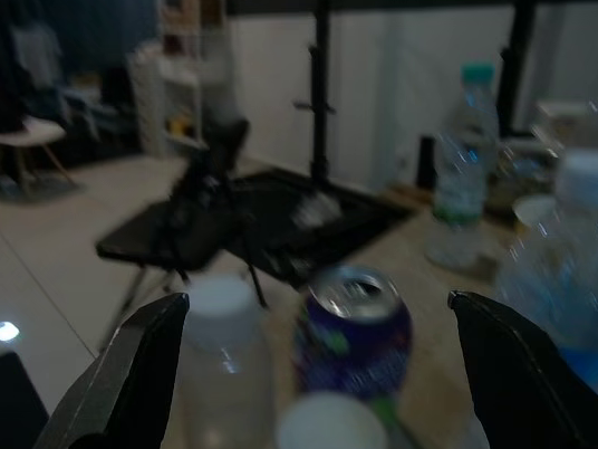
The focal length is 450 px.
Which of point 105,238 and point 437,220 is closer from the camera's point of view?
point 437,220

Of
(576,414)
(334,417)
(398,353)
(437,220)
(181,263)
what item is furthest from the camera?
(181,263)

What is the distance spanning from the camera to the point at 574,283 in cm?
17.4

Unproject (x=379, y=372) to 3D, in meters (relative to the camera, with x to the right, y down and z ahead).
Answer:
(0.044, 0.080, 0.246)

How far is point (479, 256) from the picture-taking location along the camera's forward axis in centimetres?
50.4

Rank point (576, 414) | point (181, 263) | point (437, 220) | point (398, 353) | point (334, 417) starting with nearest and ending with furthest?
point (576, 414) < point (334, 417) < point (398, 353) < point (437, 220) < point (181, 263)

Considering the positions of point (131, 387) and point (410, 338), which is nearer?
point (131, 387)

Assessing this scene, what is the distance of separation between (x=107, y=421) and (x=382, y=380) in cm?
20.7

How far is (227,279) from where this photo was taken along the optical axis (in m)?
0.222

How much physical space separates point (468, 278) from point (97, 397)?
1.459 feet

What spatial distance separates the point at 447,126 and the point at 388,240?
149mm

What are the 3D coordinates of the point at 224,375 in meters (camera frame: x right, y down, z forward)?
(-0.034, 0.069, 0.205)

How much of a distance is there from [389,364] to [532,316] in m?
0.086

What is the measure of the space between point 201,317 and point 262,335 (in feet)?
0.128

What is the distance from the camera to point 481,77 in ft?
1.422

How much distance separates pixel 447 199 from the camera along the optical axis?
0.462 m

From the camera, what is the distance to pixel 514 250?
0.197 m

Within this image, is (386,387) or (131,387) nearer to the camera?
(131,387)

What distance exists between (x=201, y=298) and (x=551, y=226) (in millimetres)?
152

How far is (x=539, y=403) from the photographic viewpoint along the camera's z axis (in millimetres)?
73

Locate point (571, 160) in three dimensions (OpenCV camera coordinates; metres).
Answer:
(0.105, -0.025, 0.178)

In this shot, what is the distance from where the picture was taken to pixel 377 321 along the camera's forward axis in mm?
236

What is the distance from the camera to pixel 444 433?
0.286 meters
